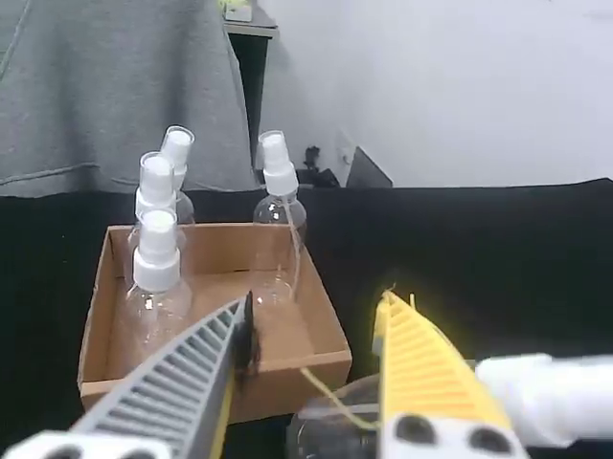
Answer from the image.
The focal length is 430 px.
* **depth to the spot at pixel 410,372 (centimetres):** 9.9
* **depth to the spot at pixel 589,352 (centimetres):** 39.5
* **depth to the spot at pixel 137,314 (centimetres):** 24.3
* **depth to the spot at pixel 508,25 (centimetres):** 78.0
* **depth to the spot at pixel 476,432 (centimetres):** 8.2
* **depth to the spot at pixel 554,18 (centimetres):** 70.8
